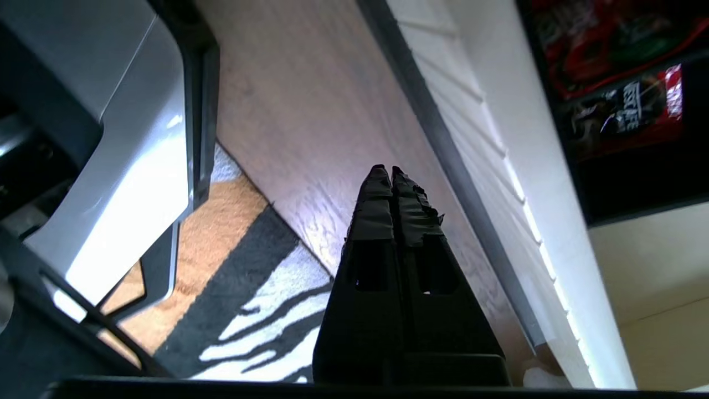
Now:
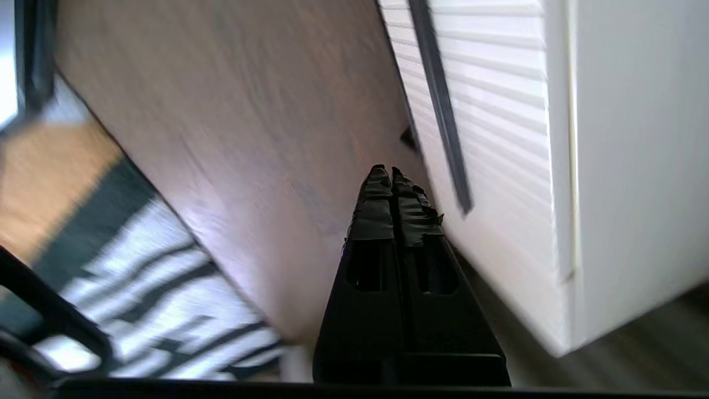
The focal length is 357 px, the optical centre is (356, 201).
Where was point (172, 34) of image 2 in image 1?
[309, 87]
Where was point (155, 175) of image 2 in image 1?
[297, 223]
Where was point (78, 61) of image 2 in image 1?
[230, 125]
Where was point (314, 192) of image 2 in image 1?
[455, 230]
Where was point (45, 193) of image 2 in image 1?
[208, 243]
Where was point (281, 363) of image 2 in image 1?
hidden
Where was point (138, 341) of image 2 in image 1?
[285, 368]
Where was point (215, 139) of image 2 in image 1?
[352, 185]
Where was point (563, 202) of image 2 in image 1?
out of view
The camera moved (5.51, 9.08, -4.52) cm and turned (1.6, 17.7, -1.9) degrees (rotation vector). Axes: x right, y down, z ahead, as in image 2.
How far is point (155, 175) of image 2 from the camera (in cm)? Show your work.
In image 1: (297, 223)
Lens distortion: small
With the camera's turn undone = (297, 223) rotated by (-1.6, -17.7, 1.9) degrees = (172, 232)
Shift in y = 232 − 175 = 57 px
Pixels from centre = 232 − 201 = 31 px
Depth = (focal length × move down − pixels from centre × move ahead) ÷ shift = (357 × 9.08 − 31 × (-4.52)) ÷ 57 = (3241.56 − (-140.12)) ÷ 57 = 3381.68 ÷ 57 = 59.3 cm
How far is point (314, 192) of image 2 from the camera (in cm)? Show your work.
In image 1: (455, 230)
Lens distortion: small
With the camera's turn undone = (455, 230) rotated by (-1.6, -17.7, 1.9) degrees = (341, 240)
Shift in y = 240 − 192 = 48 px
Pixels from centre = 240 − 201 = 39 px
Depth = (focal length × move down − pixels from centre × move ahead) ÷ shift = (357 × 9.08 − 39 × (-4.52)) ÷ 48 = (3241.56 − (-176.28)) ÷ 48 = 3417.84 ÷ 48 = 71.2 cm
